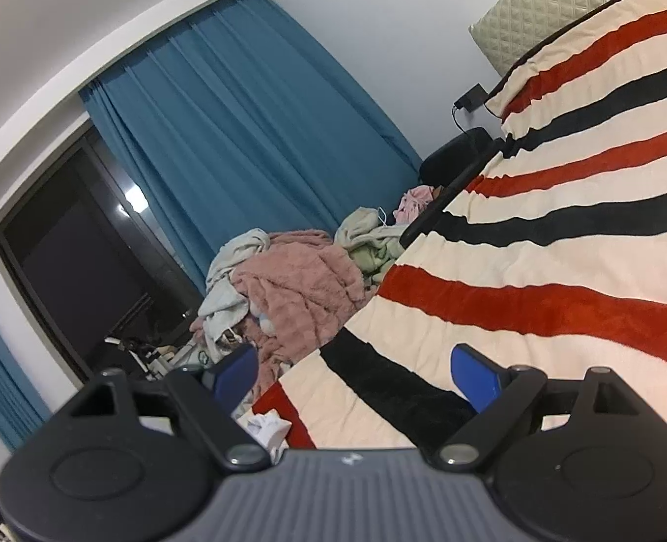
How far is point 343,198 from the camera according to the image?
2055 mm

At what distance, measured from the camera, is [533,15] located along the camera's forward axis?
84.7cm

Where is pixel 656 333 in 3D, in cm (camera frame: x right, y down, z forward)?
(28.5, 5.9, 22.6)

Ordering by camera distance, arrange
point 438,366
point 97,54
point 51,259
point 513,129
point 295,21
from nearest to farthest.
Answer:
point 438,366 < point 513,129 < point 97,54 < point 51,259 < point 295,21

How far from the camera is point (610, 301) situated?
1.014 feet

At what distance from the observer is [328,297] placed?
1.372 meters

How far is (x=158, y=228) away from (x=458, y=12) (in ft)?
6.356

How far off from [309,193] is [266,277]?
0.769m

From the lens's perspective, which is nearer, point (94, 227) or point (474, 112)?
point (474, 112)

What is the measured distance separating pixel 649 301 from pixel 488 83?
1.455m

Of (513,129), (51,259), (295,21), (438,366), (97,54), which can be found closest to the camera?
(438,366)

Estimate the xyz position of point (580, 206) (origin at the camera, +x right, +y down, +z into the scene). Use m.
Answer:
(0.411, -0.106, 0.502)

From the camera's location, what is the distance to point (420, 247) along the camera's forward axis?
0.837m

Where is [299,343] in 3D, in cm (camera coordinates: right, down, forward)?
(-12.3, 25.5, 127.5)

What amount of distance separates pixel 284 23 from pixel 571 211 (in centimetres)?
226.1

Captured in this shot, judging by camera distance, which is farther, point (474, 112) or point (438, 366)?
point (474, 112)

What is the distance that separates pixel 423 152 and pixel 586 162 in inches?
64.15

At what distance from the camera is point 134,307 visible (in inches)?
76.38

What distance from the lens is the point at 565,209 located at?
53.8cm

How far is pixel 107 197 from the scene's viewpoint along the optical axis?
6.263 feet

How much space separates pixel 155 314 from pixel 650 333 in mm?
2201

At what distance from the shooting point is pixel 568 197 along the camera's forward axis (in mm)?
562
